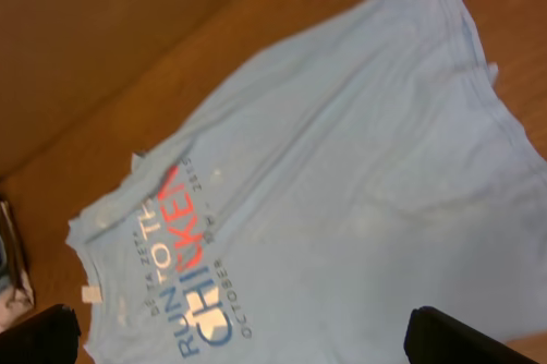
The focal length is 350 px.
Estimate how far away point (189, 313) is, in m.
0.54
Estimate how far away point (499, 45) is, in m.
0.41
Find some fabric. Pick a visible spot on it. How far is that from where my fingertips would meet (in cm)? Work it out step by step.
Where the fingertips would meet: pixel (241, 324), depth ≈ 9.5 cm
Fabric: pixel (350, 197), depth ≈ 46.3 cm
Forward = object depth − fingertip depth = 46.3 − 9.5 = 36.8 cm
Right of the fingertips ≈ 14.2 cm
Down from the fingertips ≈ -3.1 cm
Distance = √(forward² + right² + down²) = √(36.8² + 14.2² + (-3.1)²) = 39.6 cm
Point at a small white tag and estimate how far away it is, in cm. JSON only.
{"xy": [90, 294], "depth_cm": 62.1}
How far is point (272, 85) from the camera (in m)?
0.53
